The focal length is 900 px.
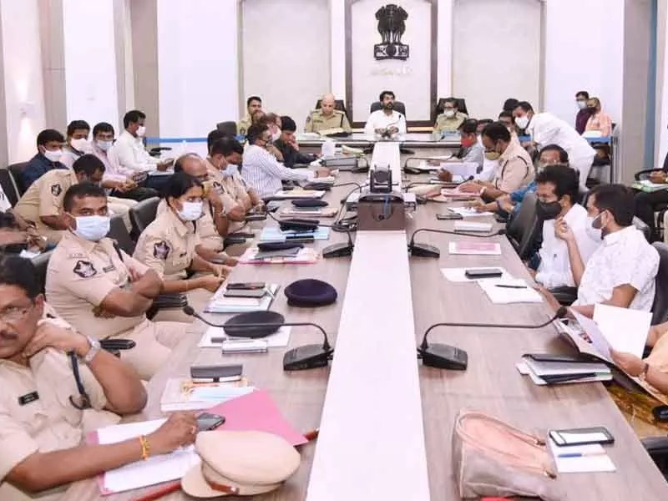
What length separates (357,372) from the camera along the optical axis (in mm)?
2201

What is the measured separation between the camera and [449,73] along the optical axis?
45.5 feet

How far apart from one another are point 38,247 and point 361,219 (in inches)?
82.2

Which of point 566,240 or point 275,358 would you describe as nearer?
point 275,358

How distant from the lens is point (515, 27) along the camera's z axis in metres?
13.9

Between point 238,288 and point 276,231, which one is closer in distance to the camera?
point 238,288

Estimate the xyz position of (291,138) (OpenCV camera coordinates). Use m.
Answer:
(-0.42, -1.12, 8.91)

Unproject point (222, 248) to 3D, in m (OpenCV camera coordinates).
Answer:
(-0.68, -0.01, 5.47)

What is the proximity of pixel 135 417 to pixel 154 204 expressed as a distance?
9.95 ft

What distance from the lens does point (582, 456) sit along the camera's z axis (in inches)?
81.3

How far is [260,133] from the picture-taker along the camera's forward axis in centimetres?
739

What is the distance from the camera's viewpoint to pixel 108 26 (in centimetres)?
1024

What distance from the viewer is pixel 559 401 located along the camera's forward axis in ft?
7.88

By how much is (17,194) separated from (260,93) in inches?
300

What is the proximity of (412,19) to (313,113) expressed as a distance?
9.78 feet

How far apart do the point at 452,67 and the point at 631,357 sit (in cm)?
1181

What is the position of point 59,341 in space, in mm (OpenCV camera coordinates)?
(-694, 231, 2266)

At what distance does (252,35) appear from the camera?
14111 mm

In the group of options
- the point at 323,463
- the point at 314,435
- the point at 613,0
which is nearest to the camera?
the point at 323,463

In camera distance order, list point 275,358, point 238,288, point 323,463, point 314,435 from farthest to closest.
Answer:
point 238,288, point 275,358, point 314,435, point 323,463

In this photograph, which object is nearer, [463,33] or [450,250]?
[450,250]

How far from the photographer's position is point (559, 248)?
437 centimetres

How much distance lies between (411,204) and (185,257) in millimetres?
1522
